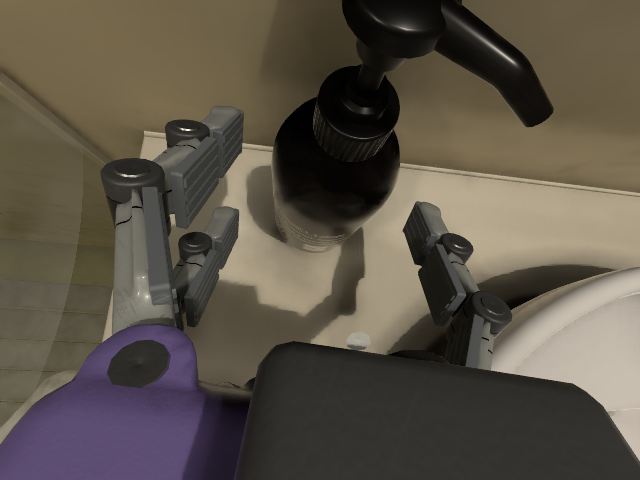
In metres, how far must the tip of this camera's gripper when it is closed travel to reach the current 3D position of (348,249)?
0.101

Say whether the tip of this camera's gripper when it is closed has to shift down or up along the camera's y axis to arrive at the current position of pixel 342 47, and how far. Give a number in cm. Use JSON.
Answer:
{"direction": "up", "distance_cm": 8.3}

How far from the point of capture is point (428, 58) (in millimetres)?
154

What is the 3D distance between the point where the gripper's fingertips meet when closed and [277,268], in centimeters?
10.0

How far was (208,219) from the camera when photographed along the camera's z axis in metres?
0.240

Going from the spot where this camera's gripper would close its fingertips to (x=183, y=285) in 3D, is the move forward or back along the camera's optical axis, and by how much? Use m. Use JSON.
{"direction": "back", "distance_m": 0.029}

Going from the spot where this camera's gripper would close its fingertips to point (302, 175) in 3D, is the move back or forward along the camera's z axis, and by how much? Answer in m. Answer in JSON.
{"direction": "back", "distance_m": 0.024}

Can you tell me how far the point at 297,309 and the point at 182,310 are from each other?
0.377 ft

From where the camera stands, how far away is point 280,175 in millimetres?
139

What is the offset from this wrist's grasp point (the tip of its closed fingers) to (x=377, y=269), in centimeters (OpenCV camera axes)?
(4.4, 3.8, 9.6)

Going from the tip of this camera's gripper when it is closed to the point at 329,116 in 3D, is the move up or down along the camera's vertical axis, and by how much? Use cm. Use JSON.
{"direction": "up", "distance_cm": 2.9}

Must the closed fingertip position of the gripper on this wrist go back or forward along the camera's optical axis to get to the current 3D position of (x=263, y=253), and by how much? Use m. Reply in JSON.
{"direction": "forward", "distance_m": 0.087}

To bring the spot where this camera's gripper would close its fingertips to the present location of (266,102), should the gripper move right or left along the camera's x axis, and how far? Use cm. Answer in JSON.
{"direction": "left", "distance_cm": 3.8}

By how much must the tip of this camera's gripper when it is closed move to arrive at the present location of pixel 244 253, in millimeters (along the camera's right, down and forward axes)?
(-63, 24, 85)

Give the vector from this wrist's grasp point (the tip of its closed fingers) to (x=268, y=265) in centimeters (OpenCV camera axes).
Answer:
(-4.4, 3.3, 8.6)

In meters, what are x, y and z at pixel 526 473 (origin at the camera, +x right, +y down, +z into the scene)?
(0.014, 0.016, 0.021)

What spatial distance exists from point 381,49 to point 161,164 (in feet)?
0.221

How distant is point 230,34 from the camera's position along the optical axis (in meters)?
0.149

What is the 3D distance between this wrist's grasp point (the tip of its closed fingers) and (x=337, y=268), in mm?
100

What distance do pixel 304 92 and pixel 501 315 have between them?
15.9 cm
